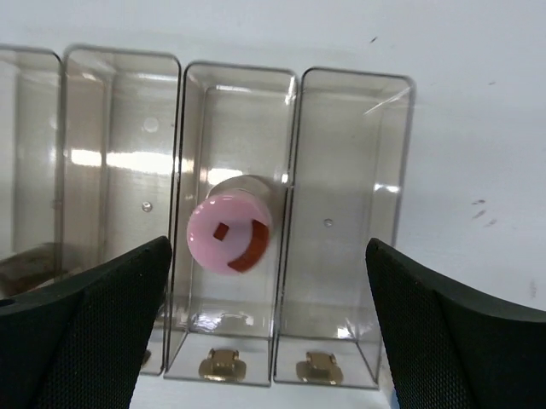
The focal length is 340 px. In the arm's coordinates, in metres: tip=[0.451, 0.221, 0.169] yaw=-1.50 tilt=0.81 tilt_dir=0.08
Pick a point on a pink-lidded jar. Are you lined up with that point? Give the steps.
Pink-lidded jar: pixel (229, 232)
Where the gripper would land if lowered straight down: (271, 232)
Error right in the image ≈ -0.023 m
Error up in the image ≈ 0.000 m
Image right, in the arm's axes = (cos(yaw), sin(yaw)) = (cos(-1.50), sin(-1.50)) = (0.071, -0.997)
Image up, in the arm's axes = (-sin(yaw), cos(yaw)) = (0.997, 0.071)
Move = error right × image right + error up × image up = -0.023 × (0.071, -0.997) + 0.000 × (0.997, 0.071) = (-0.002, 0.023) m
New position = tip + move = (0.451, 0.221) + (-0.002, 0.023) = (0.449, 0.244) m
Length of the move = √((-0.002)² + 0.023²) = 0.023 m
Lined up (within 0.02 m)? 0.023 ≥ 0.02, so no
